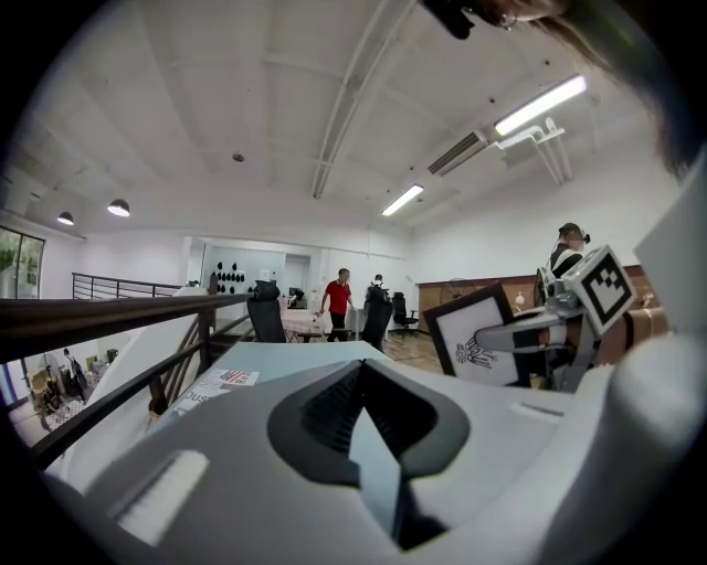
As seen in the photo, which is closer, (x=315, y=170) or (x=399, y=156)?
(x=399, y=156)

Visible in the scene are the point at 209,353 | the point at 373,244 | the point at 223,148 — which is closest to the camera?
the point at 209,353

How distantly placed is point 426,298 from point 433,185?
2598 mm

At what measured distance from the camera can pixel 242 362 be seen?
56.7 cm

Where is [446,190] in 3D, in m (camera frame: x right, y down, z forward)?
(1.767, -1.708, 2.731)

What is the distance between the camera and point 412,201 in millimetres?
3360

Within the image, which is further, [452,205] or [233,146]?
[452,205]

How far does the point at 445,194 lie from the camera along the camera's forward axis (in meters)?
2.856

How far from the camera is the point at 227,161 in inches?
93.58

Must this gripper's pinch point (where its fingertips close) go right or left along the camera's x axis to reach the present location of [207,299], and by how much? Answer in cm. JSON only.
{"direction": "left", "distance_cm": 70.5}

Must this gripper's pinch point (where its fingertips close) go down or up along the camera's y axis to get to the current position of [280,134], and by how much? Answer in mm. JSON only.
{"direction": "up", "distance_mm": 2385}

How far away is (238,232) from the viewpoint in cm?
297.4

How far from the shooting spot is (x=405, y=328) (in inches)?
165.12

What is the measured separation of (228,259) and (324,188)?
138.97 inches

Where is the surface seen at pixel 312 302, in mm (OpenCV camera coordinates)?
(-1206, 681, 4531)

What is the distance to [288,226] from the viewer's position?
11.048 feet

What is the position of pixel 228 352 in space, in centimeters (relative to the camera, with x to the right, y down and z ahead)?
(-59.6, 34.8, 62.8)

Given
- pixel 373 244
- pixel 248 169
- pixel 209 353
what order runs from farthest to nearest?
pixel 373 244
pixel 248 169
pixel 209 353

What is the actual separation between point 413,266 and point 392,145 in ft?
9.786

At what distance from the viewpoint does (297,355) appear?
73.6 centimetres

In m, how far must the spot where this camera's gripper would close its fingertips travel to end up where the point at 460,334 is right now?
0.153

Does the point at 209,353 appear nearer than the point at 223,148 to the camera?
Yes

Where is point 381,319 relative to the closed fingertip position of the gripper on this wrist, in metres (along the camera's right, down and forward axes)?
(0.258, 0.356, 1.507)

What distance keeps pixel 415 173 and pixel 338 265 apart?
2459 millimetres

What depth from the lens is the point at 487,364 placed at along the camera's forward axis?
0.531 ft

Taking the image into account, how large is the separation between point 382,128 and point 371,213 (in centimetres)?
227.7

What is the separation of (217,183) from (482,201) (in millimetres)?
5509
